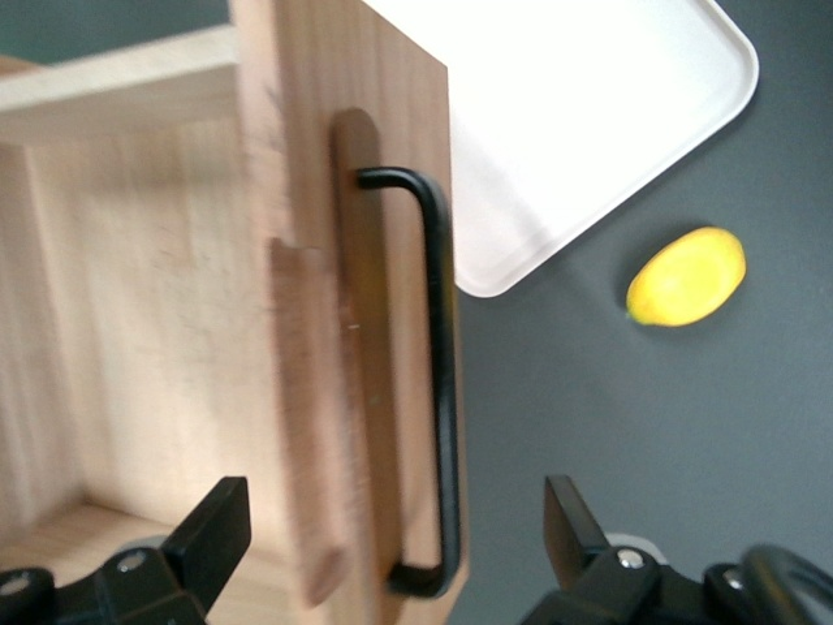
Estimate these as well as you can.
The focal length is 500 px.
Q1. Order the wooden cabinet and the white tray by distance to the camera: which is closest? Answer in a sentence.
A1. The wooden cabinet is nearer the lens.

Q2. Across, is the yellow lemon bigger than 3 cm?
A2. Yes

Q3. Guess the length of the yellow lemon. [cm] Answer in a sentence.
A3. I make the yellow lemon about 8.2 cm.

